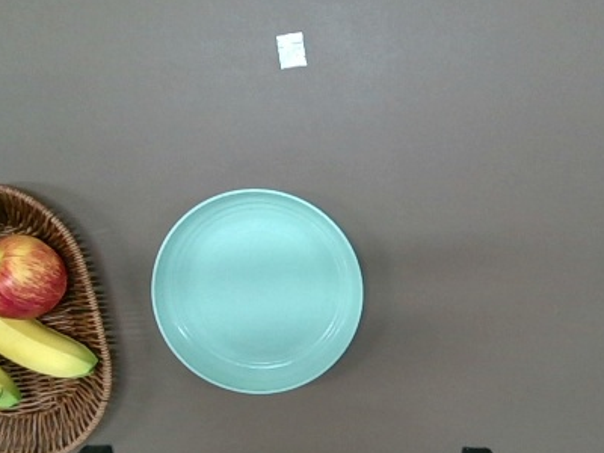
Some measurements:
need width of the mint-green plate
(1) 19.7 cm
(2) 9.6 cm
1
